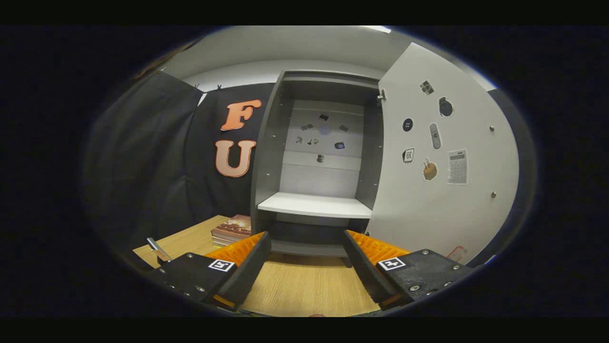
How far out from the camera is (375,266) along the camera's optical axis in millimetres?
71

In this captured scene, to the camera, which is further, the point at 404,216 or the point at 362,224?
the point at 362,224

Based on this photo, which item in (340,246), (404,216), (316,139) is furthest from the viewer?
(316,139)

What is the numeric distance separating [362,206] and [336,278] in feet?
1.086

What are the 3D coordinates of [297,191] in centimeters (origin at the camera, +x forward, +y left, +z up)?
(75.3, 3.8, -5.1)

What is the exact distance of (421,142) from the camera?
0.203 meters

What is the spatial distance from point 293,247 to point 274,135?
0.477m

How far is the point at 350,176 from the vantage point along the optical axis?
0.728m

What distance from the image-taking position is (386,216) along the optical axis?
0.330 m

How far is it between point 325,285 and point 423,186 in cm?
44.0

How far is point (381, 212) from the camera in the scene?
14.19 inches

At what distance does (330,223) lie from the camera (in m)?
0.720

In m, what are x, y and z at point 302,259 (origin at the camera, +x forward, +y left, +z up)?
(0.510, 0.008, -0.354)

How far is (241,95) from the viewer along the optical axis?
0.837 metres

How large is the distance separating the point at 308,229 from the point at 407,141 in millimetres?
587

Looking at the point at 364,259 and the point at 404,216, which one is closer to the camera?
the point at 364,259

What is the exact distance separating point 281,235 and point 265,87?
44.99 inches

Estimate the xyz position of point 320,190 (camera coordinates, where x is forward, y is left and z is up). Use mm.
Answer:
(747, -83, -46)

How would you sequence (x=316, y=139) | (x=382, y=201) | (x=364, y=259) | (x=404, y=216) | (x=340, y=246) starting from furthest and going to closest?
1. (x=316, y=139)
2. (x=340, y=246)
3. (x=382, y=201)
4. (x=404, y=216)
5. (x=364, y=259)

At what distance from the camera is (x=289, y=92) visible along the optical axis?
52.7 centimetres

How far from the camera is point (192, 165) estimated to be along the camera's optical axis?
36.43 inches

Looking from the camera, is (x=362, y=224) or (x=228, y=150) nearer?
(x=362, y=224)

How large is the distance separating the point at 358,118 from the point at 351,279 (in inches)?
33.84
